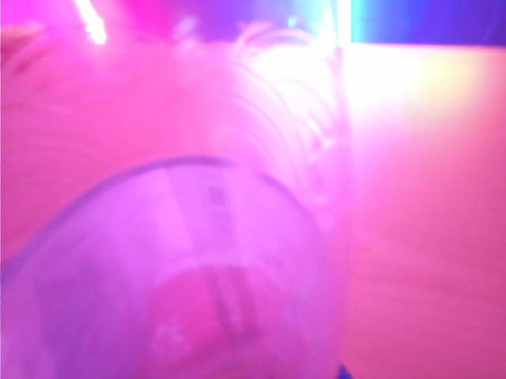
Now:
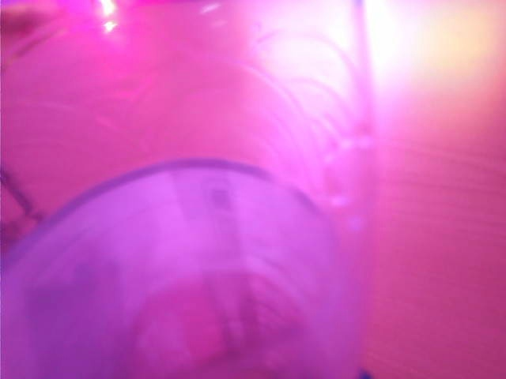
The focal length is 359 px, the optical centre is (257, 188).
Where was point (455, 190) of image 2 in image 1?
[479, 298]
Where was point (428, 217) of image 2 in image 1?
[457, 329]
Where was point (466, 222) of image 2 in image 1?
[492, 336]
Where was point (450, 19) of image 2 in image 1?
[455, 90]
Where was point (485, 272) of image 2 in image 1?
out of view
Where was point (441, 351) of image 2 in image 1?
out of view
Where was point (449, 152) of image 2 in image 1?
[470, 252]
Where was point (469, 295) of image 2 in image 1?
out of view
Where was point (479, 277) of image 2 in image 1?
out of view
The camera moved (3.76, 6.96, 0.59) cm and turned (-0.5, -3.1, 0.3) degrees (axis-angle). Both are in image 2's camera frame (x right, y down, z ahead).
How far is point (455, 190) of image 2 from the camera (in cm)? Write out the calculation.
In image 1: (479, 298)
Lens distortion: small
With the camera's turn undone = (479, 298) rotated by (0.5, 3.1, -0.3) degrees = (507, 297)
Shift in y = 297 - 190 = 107 px
Pixels from centre = 297 - 188 = 109 px
Depth = (focal length * move down - pixels from centre * move ahead) / shift = (359 * 6.96 - 109 * 0.59) / 107 = (2498.64 - 64.31) / 107 = 2434.33 / 107 = 22.8 cm
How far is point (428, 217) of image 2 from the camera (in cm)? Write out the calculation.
In image 1: (457, 329)
Lens distortion: small
With the camera's turn undone = (457, 329) rotated by (0.5, 3.1, -0.3) degrees = (483, 329)
Shift in y = 329 - 217 = 112 px
Pixels from centre = 329 - 188 = 141 px
Depth = (focal length * move down - pixels from centre * move ahead) / shift = (359 * 6.96 - 141 * 0.59) / 112 = (2498.64 - 83.19) / 112 = 2415.45 / 112 = 21.6 cm
